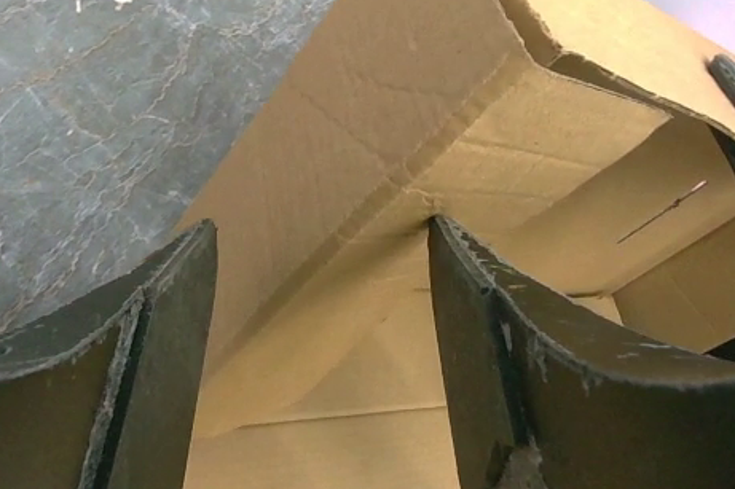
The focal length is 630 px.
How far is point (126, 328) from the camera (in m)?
0.09
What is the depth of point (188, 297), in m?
0.12
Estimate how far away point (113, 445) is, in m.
0.08
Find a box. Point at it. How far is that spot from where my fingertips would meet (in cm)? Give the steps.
Where the fingertips would meet: pixel (322, 235), depth ≈ 14.9 cm
Box: pixel (485, 83), depth ≈ 11.9 cm
Ahead = object depth − fingertip depth = 11.9 − 14.9 = -3.0 cm
Right of the fingertips ≈ 3.1 cm
Down from the fingertips ≈ -3.3 cm
Distance = √(ahead² + right² + down²) = √((-3.0)² + 3.1² + (-3.3)²) = 5.4 cm
